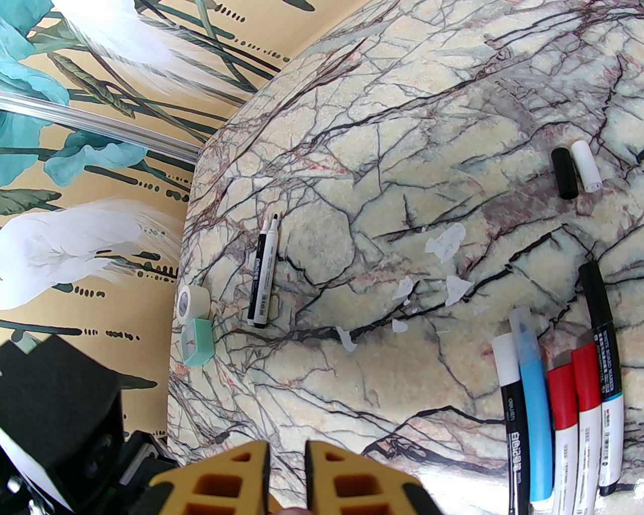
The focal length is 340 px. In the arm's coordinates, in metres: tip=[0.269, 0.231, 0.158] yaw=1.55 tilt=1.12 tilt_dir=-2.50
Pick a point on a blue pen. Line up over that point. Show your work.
Blue pen: at (540, 431)
Going straight down, the gripper lands at: (485, 381)
Error right in the image: about 0.044 m
Error up in the image: about -0.035 m
Image right, in the arm's axes = (cos(yaw), sin(yaw)) = (cos(1.55), sin(1.55)) = (0.021, 1.000)
Image up, in the arm's axes = (-sin(yaw), cos(yaw)) = (-1.000, 0.021)
Move = error right * image right + error up * image up = 0.044 * (0.021, 1.000) + (-0.035) * (-1.000, 0.021) = (0.036, 0.043) m
Target = tip + move = (0.269, 0.231) + (0.036, 0.043) = (0.305, 0.274) m
Distance to move = sqrt(0.036^2 + 0.043^2) = 0.056 m
Lined up before moving (within 0.02 m)? 0.056 >= 0.02, so no
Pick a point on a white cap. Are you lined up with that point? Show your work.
White cap: at (506, 360)
Going straight down, the gripper lands at: (485, 381)
Error right in the image: about 0.020 m
Error up in the image: about 0.012 m
Image right, in the arm's axes = (cos(yaw), sin(yaw)) = (cos(1.55), sin(1.55)) = (0.021, 1.000)
Image up, in the arm's axes = (-sin(yaw), cos(yaw)) = (-1.000, 0.021)
Move = error right * image right + error up * image up = 0.020 * (0.021, 1.000) + 0.012 * (-1.000, 0.021) = (-0.012, 0.020) m
Target = tip + move = (0.269, 0.231) + (-0.012, 0.020) = (0.257, 0.251) m
Distance to move = sqrt((-0.012)^2 + 0.020^2) = 0.023 m
Lined up (within 0.02 m)? 0.023 >= 0.02, so no
